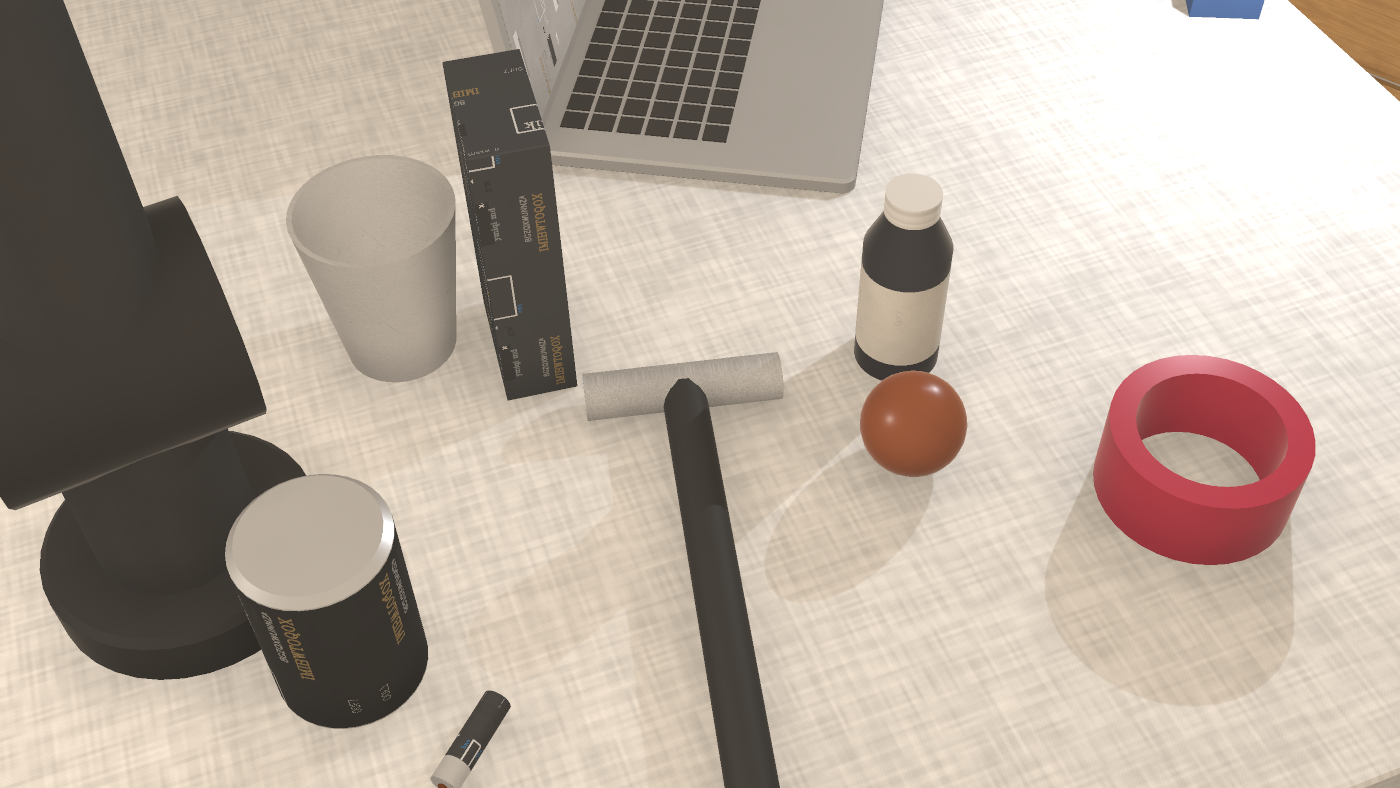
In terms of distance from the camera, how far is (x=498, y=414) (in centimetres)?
86.6

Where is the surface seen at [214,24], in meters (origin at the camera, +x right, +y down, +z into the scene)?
(-0.354, -0.269, 1.119)

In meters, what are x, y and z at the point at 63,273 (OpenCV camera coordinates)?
(-0.247, -0.047, 0.596)

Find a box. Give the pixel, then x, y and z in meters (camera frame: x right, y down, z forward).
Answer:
[513, 220], at (-0.094, -0.088, 0.775)

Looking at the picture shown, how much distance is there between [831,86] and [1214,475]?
1.243ft

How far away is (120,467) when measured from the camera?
0.672m

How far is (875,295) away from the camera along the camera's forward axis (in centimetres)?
83.4

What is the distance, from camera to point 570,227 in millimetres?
968

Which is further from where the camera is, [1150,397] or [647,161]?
[647,161]

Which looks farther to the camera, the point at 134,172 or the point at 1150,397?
the point at 134,172

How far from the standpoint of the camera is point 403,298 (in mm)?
824

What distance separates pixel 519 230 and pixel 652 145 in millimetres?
242

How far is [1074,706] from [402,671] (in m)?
0.321

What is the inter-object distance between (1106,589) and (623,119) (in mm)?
449

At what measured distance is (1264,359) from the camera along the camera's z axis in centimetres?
88.4

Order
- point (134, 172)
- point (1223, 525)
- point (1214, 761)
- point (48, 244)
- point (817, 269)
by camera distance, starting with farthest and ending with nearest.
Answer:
point (134, 172) > point (817, 269) > point (1223, 525) > point (1214, 761) > point (48, 244)

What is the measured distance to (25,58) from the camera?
0.541m

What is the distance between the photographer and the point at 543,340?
843mm
